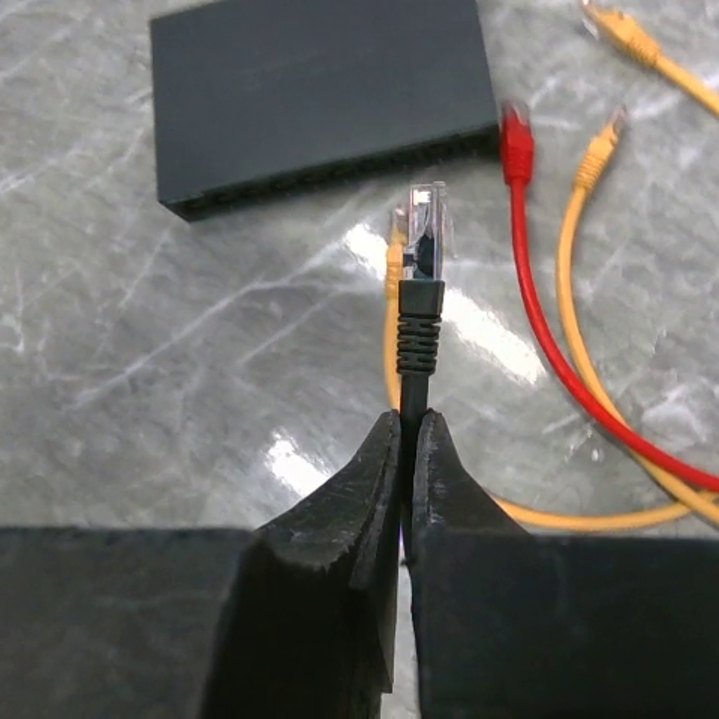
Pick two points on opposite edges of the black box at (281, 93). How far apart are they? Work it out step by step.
Real size ≈ 15.6 cm
Edge pixels: (154, 120), (484, 51)
Apparent size = sqrt((484 - 154)^2 + (120 - 51)^2) = 337 px
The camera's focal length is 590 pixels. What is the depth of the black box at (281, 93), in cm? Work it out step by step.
Distance = focal length * real size / apparent size = 590 * 15.6 / 337 = 27.3 cm
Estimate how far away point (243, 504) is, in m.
0.263
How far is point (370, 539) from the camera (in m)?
0.076
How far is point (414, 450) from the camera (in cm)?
12.4
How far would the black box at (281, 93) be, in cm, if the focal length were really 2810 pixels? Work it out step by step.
Distance = focal length * real size / apparent size = 2810 * 15.6 / 337 = 130.1 cm
